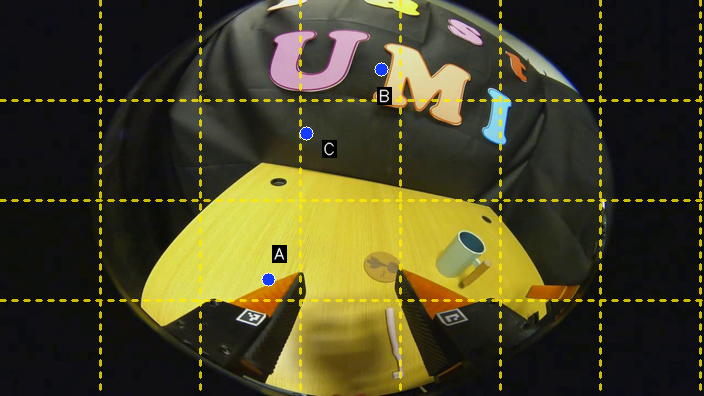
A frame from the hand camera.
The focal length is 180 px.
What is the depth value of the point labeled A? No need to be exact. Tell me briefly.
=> 9 inches, roughly.
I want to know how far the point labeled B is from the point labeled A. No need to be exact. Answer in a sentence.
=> They're about 26 inches apart.
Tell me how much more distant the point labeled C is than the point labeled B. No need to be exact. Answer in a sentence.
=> The point labeled C is farther by 6 inches.
